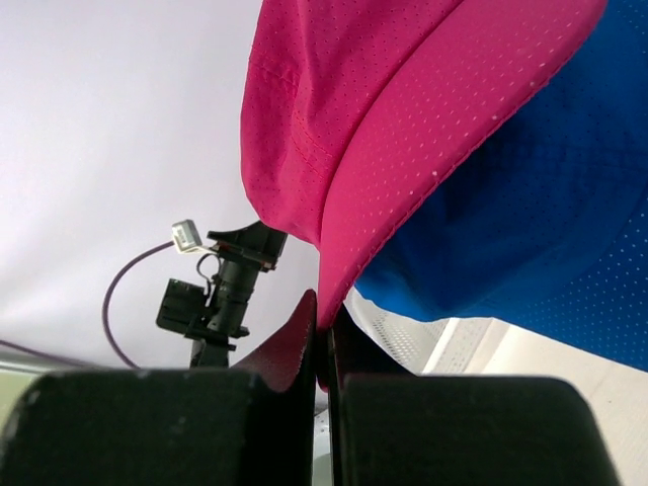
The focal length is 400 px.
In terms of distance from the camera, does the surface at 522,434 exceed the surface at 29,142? no
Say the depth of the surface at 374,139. ~11.7 cm
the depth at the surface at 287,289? ~94.7 cm
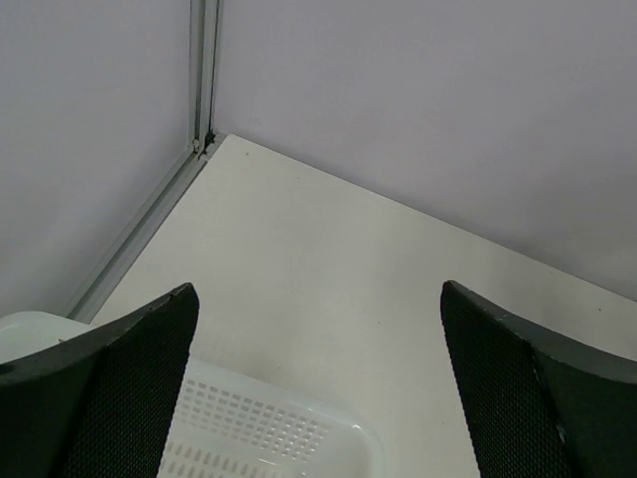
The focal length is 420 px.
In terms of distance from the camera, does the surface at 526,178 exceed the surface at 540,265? no
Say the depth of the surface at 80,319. ~47.9 cm
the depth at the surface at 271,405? ~37.3 cm
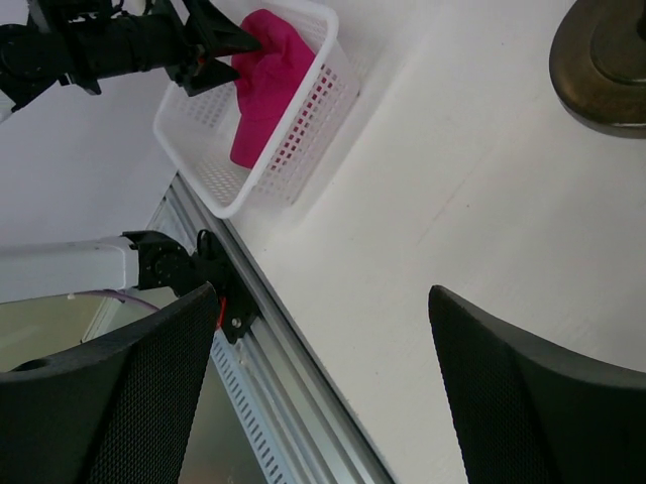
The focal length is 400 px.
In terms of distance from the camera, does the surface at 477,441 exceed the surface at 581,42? no
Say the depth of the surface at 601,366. ~7.4 cm
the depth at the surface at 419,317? ~38.6 cm
